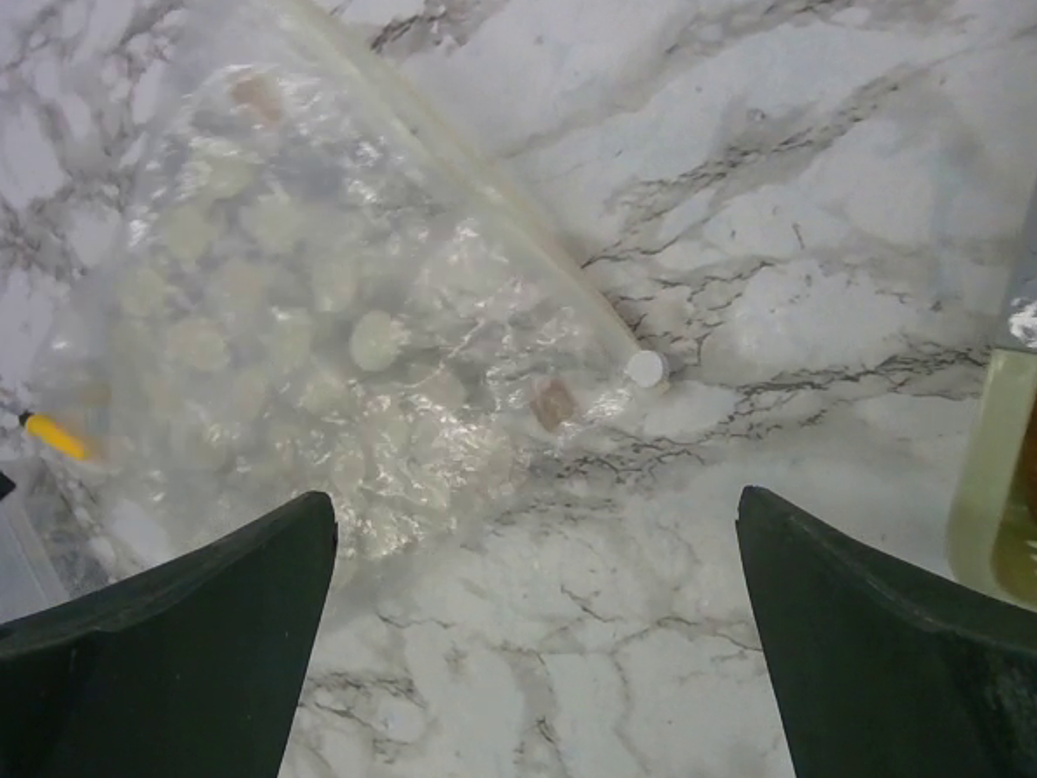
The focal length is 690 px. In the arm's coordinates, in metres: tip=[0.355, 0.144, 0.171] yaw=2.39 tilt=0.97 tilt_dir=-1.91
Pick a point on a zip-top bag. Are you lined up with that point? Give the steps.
Zip-top bag: pixel (332, 321)
Spot straight below the gripper: (734, 454)
Gap right in the picture ≈ -0.233 m
Gap up in the picture ≈ 0.070 m
Picture right, in the arm's axes = (cos(yaw), sin(yaw)) = (cos(2.39), sin(2.39)) = (-0.731, 0.683)
Picture up, in the arm's axes = (-sin(yaw), cos(yaw)) = (-0.683, -0.731)
Move = gap right * picture right + gap up * picture up = -0.233 * (-0.731, 0.683) + 0.070 * (-0.683, -0.731) = (0.123, -0.210) m
Goal = tip + move = (0.355, 0.144) + (0.123, -0.210) = (0.478, -0.066) m
Length of the move = sqrt(0.123^2 + (-0.210)^2) = 0.243 m
Lined up (within 0.02 m)? 0.243 >= 0.02, so no
